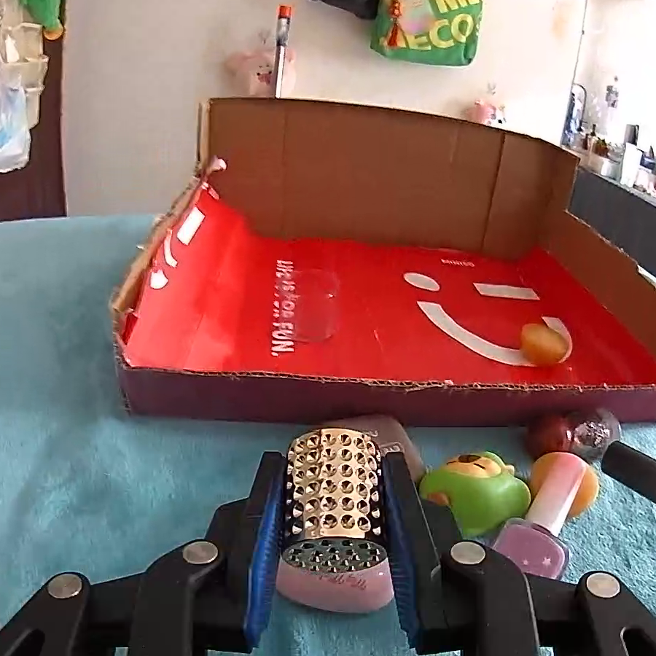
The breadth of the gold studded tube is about 2.2 centimetres.
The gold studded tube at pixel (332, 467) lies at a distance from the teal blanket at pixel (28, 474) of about 16.4 centimetres.
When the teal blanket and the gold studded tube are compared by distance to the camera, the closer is the gold studded tube.
